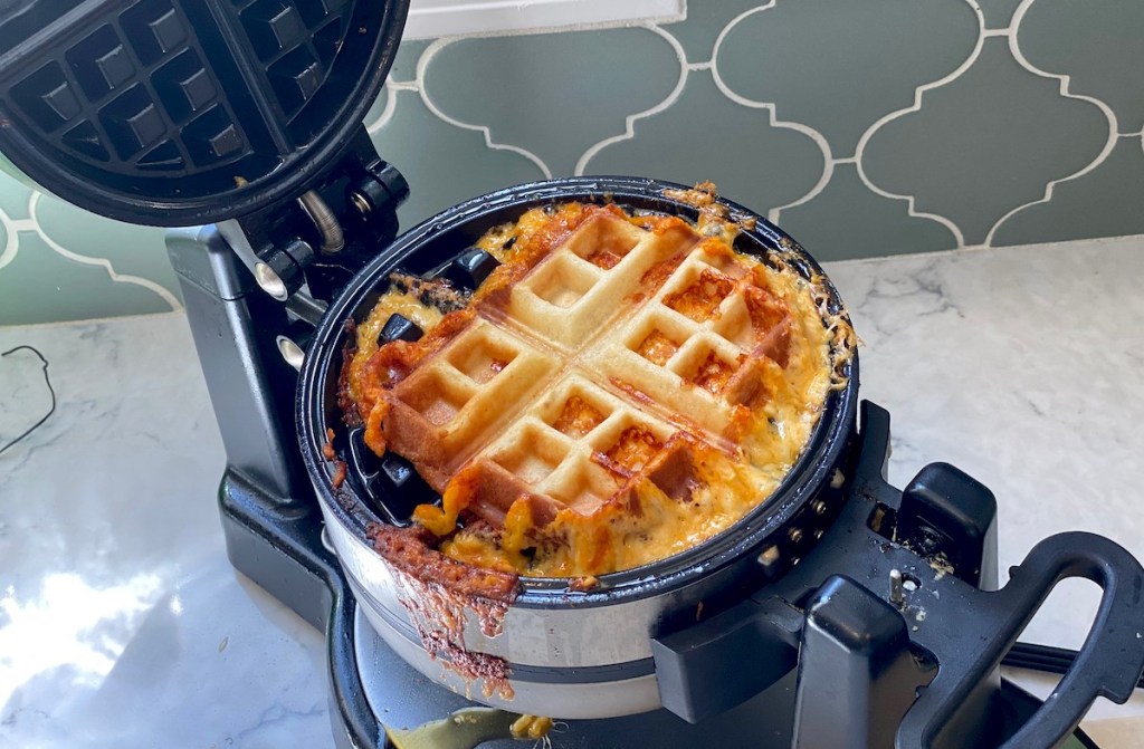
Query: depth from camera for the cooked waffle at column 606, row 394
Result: 64.3 cm
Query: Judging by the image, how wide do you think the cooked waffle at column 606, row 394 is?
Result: 15.5 cm
